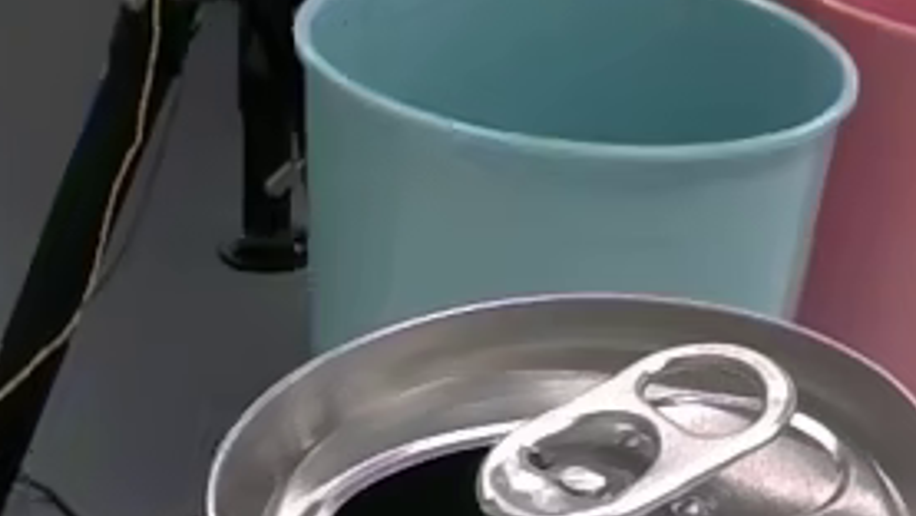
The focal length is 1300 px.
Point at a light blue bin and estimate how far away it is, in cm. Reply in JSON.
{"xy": [438, 130], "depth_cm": 31.6}
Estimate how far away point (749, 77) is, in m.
0.429
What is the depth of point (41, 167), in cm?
258.1
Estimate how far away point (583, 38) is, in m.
0.457
